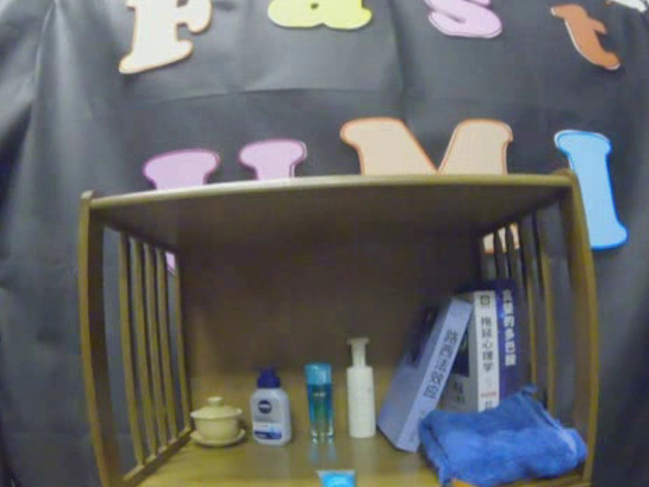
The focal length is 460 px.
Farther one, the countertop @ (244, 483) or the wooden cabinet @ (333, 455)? The wooden cabinet lies farther out.
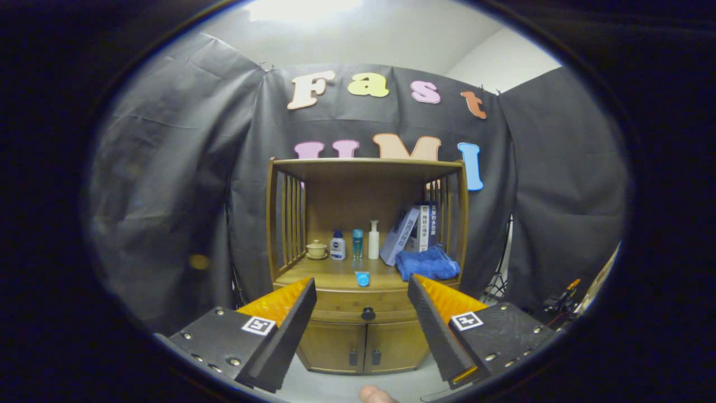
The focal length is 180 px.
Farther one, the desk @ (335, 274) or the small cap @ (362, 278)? The desk lies farther out.
